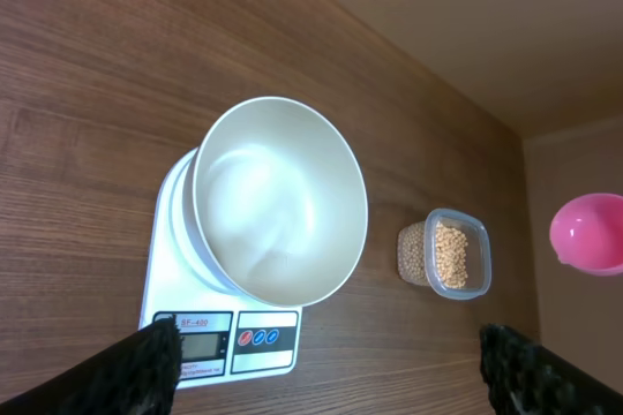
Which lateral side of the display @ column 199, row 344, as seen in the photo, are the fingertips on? Right
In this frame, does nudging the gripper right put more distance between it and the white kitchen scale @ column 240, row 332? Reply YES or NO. YES
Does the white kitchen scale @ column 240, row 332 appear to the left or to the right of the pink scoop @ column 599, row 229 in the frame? Left
